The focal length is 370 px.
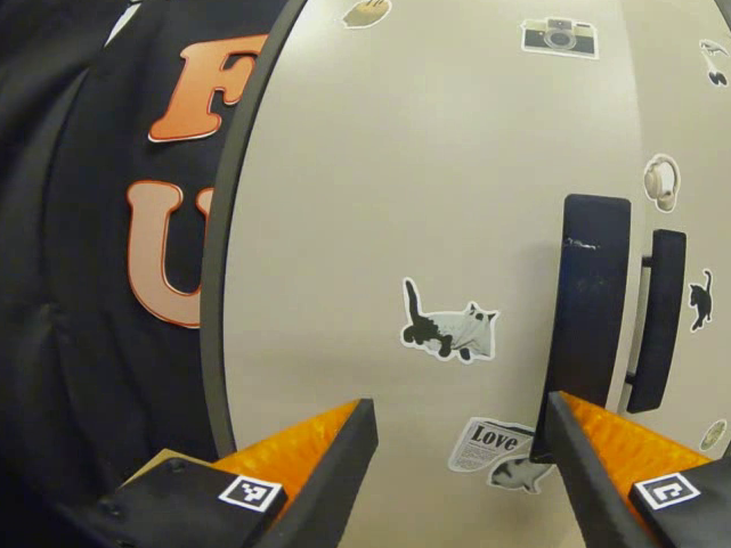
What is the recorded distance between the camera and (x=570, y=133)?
19.4cm

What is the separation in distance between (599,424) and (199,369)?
2.628 ft

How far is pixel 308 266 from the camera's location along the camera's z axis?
0.22m

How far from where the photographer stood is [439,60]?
0.21 m

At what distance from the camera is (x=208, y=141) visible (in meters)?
0.68

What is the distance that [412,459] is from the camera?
21.7cm

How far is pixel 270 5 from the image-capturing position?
2.255 ft

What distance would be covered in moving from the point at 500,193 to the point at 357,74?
0.442ft

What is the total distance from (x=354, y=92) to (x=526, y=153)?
0.404ft

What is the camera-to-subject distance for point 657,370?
0.17 m

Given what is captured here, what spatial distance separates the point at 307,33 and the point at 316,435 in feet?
0.94

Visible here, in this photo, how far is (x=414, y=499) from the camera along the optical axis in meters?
0.22

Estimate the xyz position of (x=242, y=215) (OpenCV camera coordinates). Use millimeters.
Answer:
(-82, -40, 227)

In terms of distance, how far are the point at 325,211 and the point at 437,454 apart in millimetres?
191

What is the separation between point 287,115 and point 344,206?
3.32 inches

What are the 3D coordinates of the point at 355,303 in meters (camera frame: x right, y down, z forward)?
(-0.007, 0.020, 0.218)

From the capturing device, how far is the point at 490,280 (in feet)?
0.67

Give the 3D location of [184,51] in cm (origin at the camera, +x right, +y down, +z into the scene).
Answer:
(-51.1, -58.9, 67.6)
